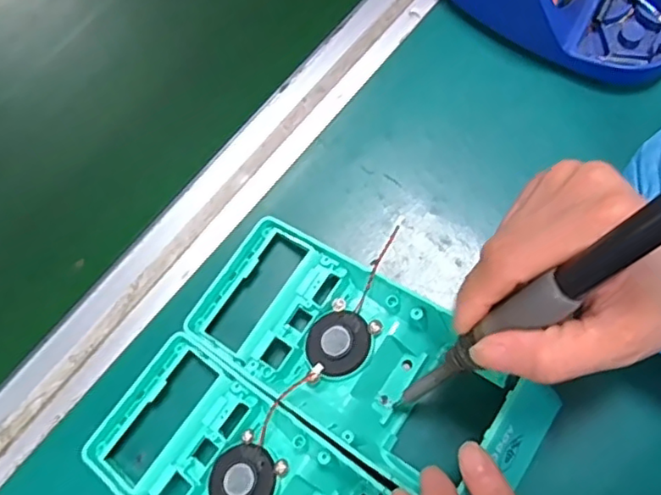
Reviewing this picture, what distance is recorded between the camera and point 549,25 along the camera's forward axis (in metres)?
0.347

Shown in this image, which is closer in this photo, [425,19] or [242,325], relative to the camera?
[242,325]

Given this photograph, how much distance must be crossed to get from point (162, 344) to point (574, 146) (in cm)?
26.8

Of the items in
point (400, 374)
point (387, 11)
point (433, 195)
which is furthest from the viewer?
point (387, 11)

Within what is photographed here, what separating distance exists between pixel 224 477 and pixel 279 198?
0.155 m

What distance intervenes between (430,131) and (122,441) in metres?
0.244

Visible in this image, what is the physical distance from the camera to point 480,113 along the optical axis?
1.192 ft

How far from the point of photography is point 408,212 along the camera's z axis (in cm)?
35.3

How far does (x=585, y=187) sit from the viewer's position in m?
0.212

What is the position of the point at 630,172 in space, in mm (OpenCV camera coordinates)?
(145, -36, 279)

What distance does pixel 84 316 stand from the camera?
1.163 ft

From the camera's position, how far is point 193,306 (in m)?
0.342

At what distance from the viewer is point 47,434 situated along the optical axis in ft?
1.102

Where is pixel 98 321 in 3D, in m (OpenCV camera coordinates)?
(-0.129, 0.041, 0.351)

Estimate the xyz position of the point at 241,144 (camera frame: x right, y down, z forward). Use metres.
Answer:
(-0.054, -0.064, 0.381)

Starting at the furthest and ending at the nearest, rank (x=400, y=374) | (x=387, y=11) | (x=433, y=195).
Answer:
(x=387, y=11) → (x=433, y=195) → (x=400, y=374)

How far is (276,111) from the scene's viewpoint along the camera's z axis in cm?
38.4

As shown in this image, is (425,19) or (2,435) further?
(425,19)

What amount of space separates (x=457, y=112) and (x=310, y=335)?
0.530 feet

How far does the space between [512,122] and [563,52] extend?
0.052 m

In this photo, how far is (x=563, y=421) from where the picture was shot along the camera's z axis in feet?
1.077

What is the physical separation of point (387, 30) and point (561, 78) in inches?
4.53

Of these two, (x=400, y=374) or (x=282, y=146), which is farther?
(x=282, y=146)
